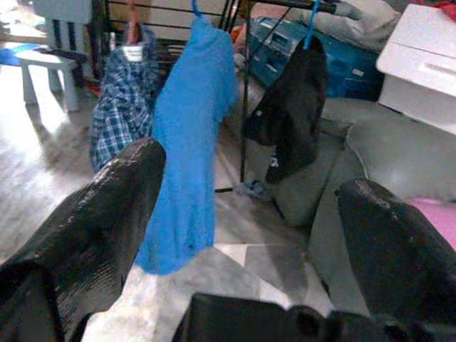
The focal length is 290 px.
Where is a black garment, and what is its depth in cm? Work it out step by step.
Location: (292, 115)
Edges: (257, 105), (320, 114)
Apparent size = √((320 − 257)² + (114 − 105)²) = 64 px
Actual size ≈ 14.7 cm
Depth = focal length × actual size / apparent size = 290 × 14.7 / 64 = 66.6 cm
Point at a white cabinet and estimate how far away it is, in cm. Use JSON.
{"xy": [420, 58], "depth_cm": 80.3}
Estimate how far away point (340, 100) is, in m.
0.927
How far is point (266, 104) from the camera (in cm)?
67.4
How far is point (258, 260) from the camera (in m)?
1.037
